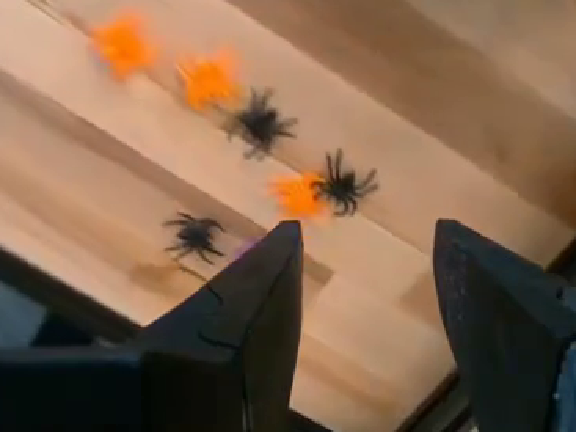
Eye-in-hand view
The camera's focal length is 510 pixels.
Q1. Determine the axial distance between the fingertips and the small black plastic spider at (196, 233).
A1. Approximately 5.7 in

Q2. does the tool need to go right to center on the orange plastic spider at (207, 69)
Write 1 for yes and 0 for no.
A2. 0

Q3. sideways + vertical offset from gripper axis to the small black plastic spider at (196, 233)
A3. 3.1 in left / 3.1 in down

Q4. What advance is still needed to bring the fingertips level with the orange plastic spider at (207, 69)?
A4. Approximately 5.7 in

